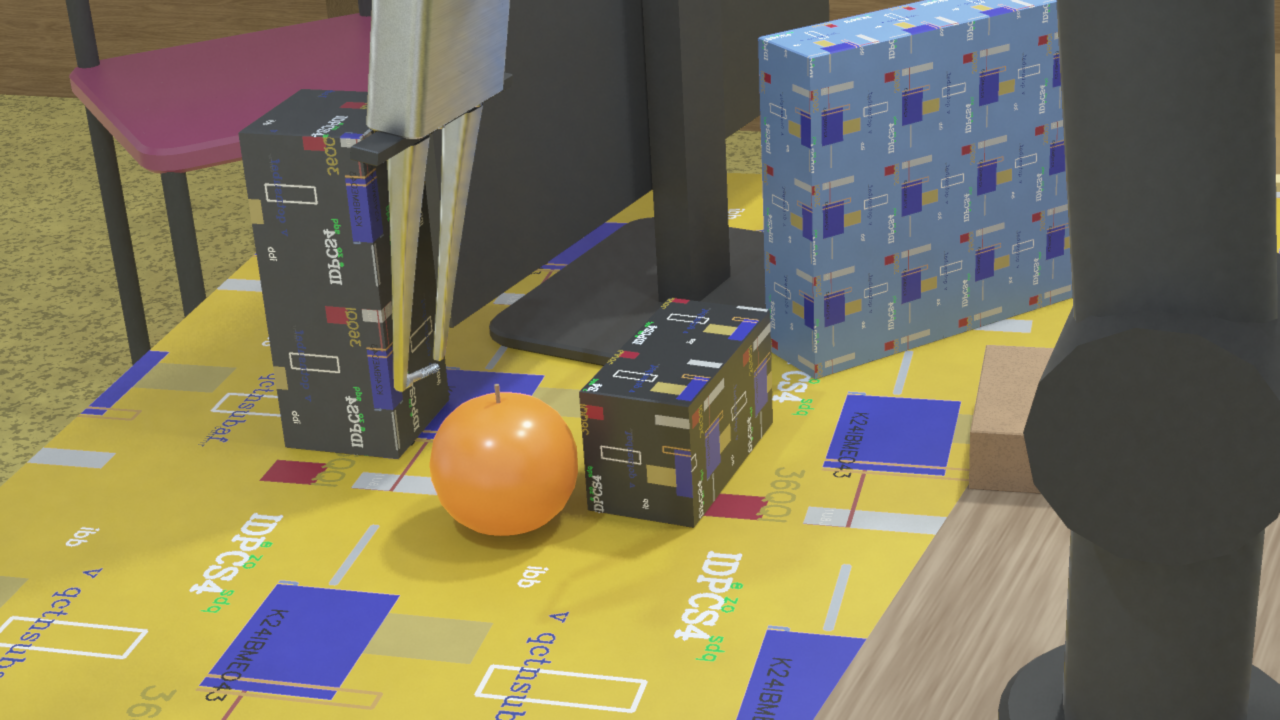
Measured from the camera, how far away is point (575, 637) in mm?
937

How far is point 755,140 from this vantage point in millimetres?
3467

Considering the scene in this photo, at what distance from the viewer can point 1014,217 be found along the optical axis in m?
1.21

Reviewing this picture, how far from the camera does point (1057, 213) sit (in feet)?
4.04

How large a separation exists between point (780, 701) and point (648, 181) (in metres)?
0.45

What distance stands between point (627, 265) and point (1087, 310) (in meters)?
0.64

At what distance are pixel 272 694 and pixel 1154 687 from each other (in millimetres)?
403

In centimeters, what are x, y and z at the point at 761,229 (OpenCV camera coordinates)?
(8.8, -9.4, 140.2)

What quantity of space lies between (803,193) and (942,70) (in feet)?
0.36

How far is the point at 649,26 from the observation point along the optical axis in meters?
1.19

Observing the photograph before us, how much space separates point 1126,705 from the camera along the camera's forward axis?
2.497 ft

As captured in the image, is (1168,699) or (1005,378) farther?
(1005,378)

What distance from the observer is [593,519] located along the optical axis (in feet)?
3.41

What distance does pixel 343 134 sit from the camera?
103.5cm

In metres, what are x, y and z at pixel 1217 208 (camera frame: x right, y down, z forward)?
(0.199, -0.052, 0.671)

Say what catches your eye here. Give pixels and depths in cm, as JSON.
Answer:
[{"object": "monitor", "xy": [599, 151], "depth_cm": 117.2}]

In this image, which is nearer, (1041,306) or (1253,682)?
(1253,682)

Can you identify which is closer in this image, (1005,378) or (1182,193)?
(1182,193)
